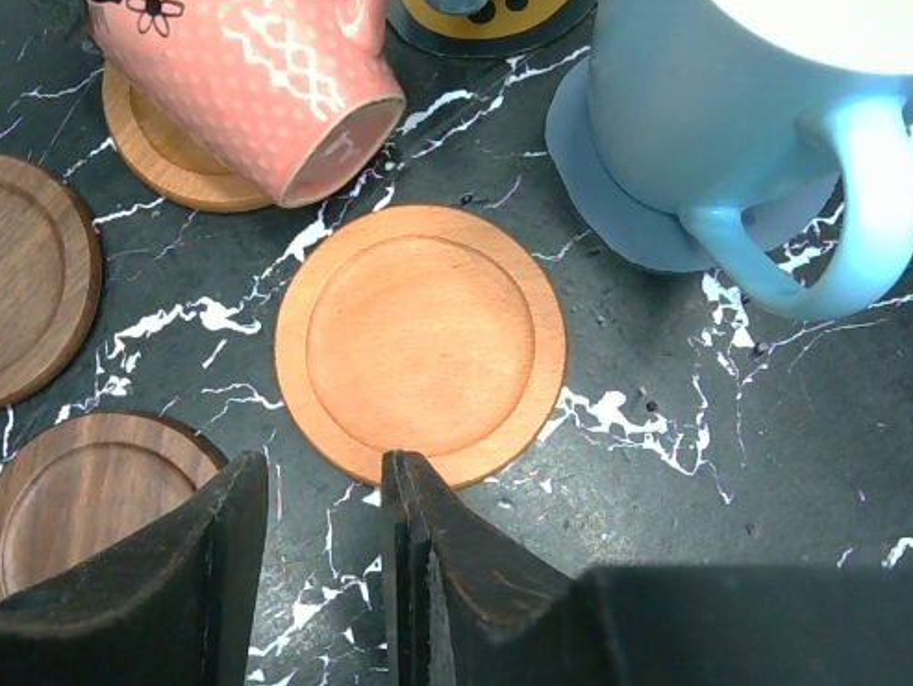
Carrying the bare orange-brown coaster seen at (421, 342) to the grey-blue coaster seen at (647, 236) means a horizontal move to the right in the frame.
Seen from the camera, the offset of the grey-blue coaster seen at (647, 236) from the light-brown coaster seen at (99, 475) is 17.1 cm right, 7.5 cm up and 0.4 cm back.
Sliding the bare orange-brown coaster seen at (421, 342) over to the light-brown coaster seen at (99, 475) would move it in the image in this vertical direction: down.
